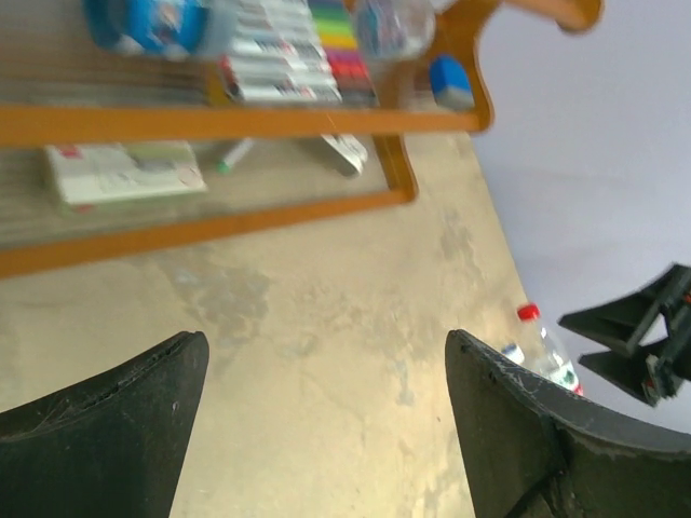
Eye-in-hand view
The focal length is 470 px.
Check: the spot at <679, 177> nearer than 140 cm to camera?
yes
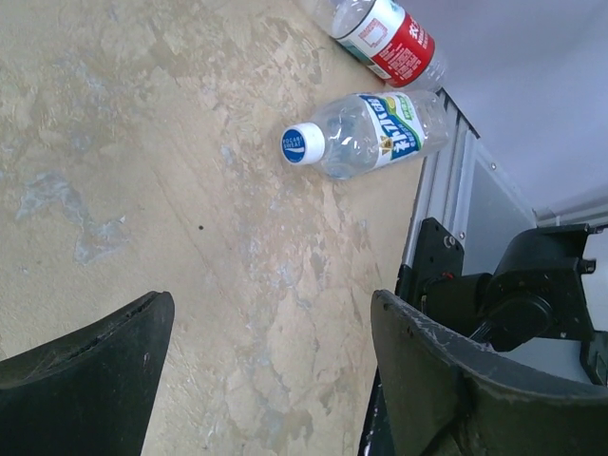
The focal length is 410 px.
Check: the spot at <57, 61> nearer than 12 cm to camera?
no
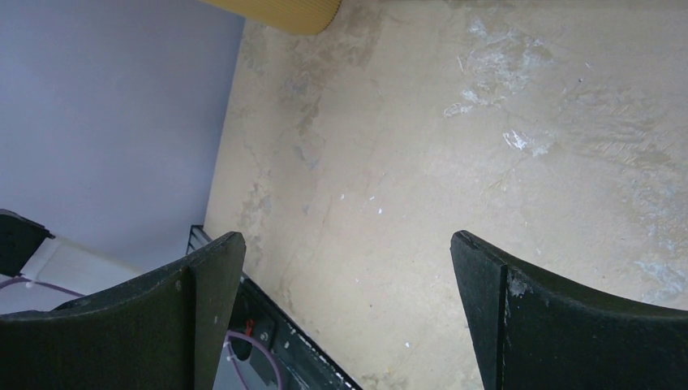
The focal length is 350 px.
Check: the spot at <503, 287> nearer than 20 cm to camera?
yes
